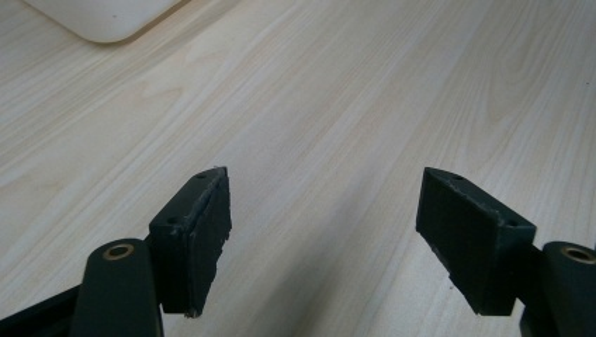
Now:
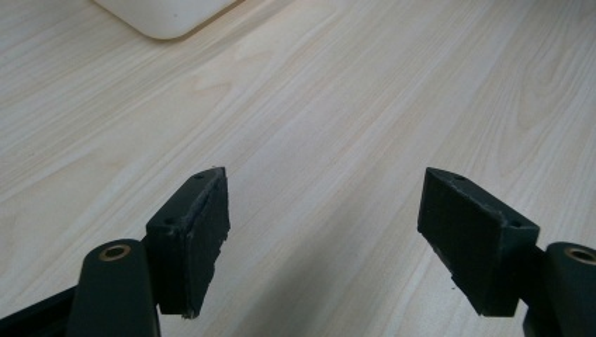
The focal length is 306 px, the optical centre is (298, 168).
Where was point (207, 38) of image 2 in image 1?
[156, 39]
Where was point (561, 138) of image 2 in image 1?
[532, 128]
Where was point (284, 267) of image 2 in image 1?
[240, 287]
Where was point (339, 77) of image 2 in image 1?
[299, 75]
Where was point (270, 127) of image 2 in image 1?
[224, 133]
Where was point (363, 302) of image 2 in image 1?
[325, 320]
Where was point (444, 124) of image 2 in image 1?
[411, 119]
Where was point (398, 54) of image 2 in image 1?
[362, 46]
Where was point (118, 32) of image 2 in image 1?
[57, 37]
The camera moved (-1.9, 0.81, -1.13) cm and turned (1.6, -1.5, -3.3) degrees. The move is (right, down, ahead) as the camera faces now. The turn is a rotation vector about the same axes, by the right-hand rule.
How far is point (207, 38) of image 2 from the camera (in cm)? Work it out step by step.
In image 1: (156, 39)
Lens distortion: small
Corrected for the turn = (156, 39) rotated by (-1.6, 1.5, 3.3) degrees = (174, 43)
Parallax in x = 174 − 207 = -33 px
Pixels from centre = 174 − 298 = -124 px
Depth = (focal length × move right − pixels from centre × move ahead) ÷ parallax = (306 × (-1.9) − (-124) × (-1.13)) ÷ (-33) = (-581.4 − 140.12) ÷ (-33) = -721.52 ÷ (-33) = 21.9 cm
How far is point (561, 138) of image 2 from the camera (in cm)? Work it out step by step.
In image 1: (532, 128)
Lens distortion: small
Corrected for the turn = (532, 128) rotated by (-1.6, 1.5, 3.3) degrees = (546, 150)
Parallax in x = 546 − 561 = -15 px
Pixels from centre = 546 − 298 = 248 px
Depth = (focal length × move right − pixels from centre × move ahead) ÷ parallax = (306 × (-1.9) − 248 × (-1.13)) ÷ (-15) = (-581.4 − (-280.24)) ÷ (-15) = -301.16 ÷ (-15) = 20.1 cm
